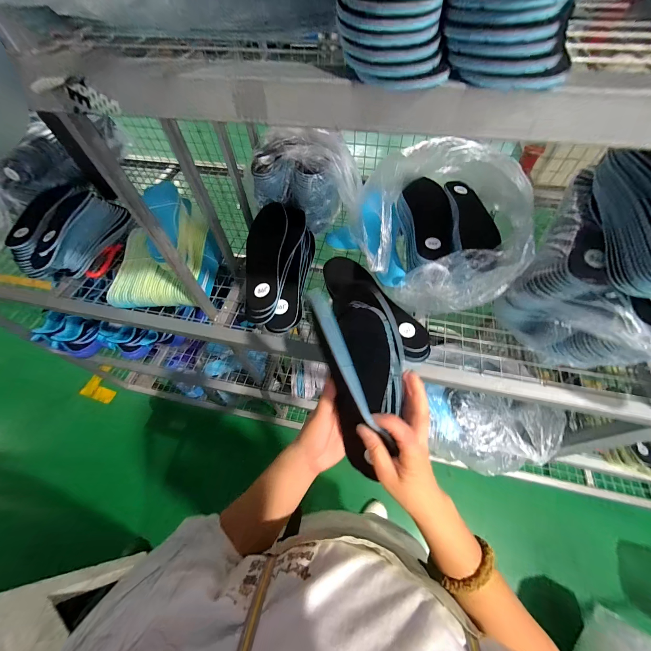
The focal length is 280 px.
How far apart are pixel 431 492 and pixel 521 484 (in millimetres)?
1181

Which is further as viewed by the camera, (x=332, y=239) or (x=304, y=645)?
(x=332, y=239)

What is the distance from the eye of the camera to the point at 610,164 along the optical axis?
351 millimetres

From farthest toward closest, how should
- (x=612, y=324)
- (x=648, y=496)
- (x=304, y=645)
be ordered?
1. (x=648, y=496)
2. (x=612, y=324)
3. (x=304, y=645)

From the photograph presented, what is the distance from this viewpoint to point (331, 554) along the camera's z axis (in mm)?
260

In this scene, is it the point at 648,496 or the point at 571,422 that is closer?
the point at 571,422

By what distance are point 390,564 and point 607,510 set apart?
4.543 ft

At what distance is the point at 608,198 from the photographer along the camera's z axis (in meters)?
0.347

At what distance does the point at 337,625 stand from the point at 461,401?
59.9cm

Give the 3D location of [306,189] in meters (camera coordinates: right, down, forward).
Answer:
(-0.037, -0.262, 0.535)

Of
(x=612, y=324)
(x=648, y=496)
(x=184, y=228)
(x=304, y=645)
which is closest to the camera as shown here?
(x=304, y=645)

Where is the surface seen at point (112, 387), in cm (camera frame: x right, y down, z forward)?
(-107.5, 31.3, 139.8)

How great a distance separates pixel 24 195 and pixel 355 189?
786 millimetres

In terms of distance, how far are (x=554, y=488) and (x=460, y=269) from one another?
3.865 feet

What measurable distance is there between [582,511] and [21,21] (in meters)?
1.751

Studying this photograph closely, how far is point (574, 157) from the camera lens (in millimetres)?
455

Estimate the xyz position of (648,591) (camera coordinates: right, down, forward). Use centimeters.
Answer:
(116.8, 96.1, 100.4)

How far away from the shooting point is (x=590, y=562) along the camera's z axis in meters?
1.011

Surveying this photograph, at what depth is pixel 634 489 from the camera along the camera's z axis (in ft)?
3.521

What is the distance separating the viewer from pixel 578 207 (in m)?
0.394

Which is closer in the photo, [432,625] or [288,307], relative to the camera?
[432,625]

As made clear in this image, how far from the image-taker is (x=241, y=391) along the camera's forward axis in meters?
0.842

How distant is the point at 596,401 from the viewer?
428 mm
